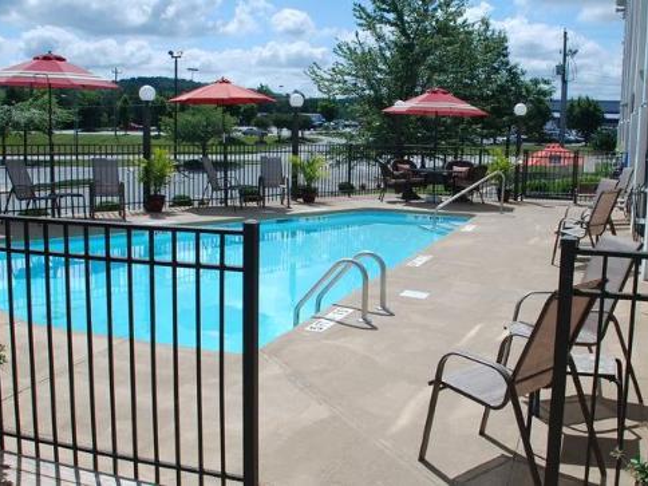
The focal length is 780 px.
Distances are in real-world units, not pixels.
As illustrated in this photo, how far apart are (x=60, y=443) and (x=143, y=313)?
4.95 m

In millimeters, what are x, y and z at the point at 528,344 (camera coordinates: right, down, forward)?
(943, 470, 3572)

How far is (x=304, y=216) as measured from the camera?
14787mm

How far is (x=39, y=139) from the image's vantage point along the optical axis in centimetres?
4680

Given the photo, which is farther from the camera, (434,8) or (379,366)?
(434,8)

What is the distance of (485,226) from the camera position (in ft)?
41.8

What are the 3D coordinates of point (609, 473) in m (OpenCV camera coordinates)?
(1.46, 1.18, 3.92)

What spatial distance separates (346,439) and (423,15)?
20.8m

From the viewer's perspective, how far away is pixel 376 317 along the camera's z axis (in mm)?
6965

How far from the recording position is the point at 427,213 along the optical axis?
49.6ft

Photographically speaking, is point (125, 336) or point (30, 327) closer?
point (30, 327)

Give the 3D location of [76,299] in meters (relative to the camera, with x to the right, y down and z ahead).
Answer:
(-2.89, 0.66, 9.41)

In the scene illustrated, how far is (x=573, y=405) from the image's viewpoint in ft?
15.6

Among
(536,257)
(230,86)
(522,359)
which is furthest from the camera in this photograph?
(230,86)

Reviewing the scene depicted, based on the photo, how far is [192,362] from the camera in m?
5.74

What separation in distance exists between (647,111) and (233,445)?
10561 mm

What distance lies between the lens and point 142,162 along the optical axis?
560 inches

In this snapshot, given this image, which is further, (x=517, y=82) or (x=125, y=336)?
(x=517, y=82)

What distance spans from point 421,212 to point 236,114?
4234 centimetres

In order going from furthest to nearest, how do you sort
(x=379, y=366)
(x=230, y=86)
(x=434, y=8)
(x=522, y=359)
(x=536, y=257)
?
(x=434, y=8) → (x=230, y=86) → (x=536, y=257) → (x=379, y=366) → (x=522, y=359)

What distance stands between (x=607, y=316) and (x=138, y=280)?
7.18 m

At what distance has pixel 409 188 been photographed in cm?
1673

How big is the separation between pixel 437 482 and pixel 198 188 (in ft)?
62.8
